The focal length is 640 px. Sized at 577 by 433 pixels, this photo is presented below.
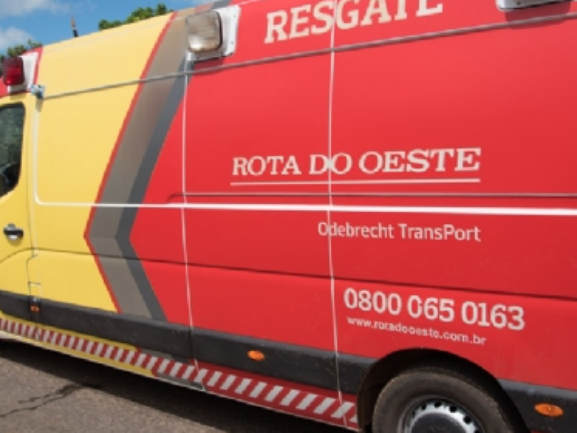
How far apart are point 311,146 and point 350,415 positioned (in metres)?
1.43

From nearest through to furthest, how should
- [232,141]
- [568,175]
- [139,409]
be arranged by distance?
[568,175] < [232,141] < [139,409]

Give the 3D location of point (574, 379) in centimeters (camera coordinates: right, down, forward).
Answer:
(118, 67, 260)

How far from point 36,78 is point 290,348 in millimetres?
3072

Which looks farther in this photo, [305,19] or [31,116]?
[31,116]

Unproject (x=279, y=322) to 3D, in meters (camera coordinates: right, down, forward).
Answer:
(-0.05, 0.59, 3.57)

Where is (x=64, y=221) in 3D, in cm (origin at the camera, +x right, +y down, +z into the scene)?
(-165, 4, 479)

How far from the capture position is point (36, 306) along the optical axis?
5.19 m

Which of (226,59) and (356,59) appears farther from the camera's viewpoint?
(226,59)

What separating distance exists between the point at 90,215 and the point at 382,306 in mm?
2381

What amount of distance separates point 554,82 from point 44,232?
3.88 meters

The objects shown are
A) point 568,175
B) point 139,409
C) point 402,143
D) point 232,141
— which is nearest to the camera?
point 568,175

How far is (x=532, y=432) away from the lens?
275 cm

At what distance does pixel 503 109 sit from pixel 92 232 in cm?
300

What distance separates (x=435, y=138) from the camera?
9.46 ft

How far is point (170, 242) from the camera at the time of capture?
13.3ft

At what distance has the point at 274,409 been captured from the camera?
12.3ft

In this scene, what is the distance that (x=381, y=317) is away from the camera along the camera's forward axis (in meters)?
3.13

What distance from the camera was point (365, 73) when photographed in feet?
10.3

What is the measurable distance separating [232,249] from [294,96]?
0.96 meters

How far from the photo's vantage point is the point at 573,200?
2.53 meters

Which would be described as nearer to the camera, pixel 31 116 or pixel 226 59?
pixel 226 59

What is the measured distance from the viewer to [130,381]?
529cm
